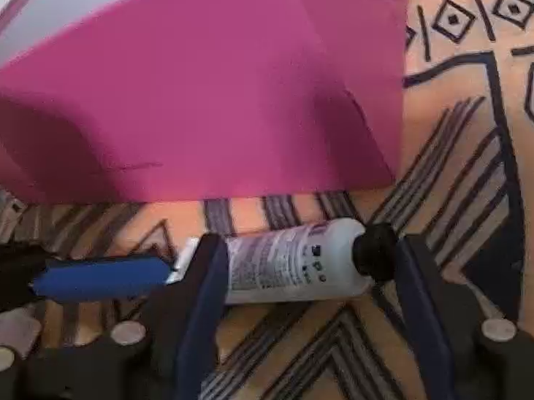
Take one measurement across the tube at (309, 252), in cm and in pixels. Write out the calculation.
Actual size ≈ 2.3 cm
Opposite edges: (307, 225), (314, 300)
Size in pixels = √((314 - 307)² + (300 - 225)²) = 75 px
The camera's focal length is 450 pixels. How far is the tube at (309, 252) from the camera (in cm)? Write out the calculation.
Distance from the camera = focal length · actual size / size in pixels = 450 · 2.3 / 75 = 13.8 cm
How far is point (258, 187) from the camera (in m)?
0.188
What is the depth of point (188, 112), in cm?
15.4
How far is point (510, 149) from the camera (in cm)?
15.2
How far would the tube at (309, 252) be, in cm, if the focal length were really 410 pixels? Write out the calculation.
Distance from the camera = focal length · actual size / size in pixels = 410 · 2.3 / 75 = 12.6 cm
